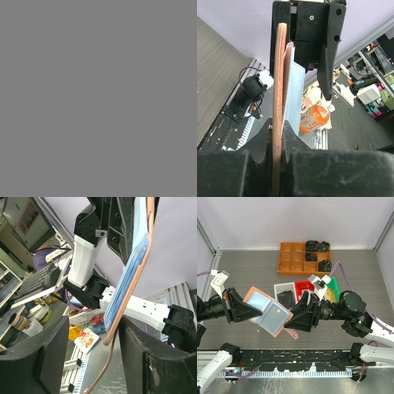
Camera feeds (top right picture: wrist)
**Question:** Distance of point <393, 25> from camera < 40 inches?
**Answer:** yes

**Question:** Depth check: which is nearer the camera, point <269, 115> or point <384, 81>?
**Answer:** point <269, 115>

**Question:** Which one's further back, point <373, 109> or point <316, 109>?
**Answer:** point <373, 109>

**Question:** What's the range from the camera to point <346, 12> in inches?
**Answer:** 28.7

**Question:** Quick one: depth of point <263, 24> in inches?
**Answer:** 31.1

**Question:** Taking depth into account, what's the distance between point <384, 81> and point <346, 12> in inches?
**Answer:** 18.0

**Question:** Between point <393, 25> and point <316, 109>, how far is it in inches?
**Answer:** 18.0

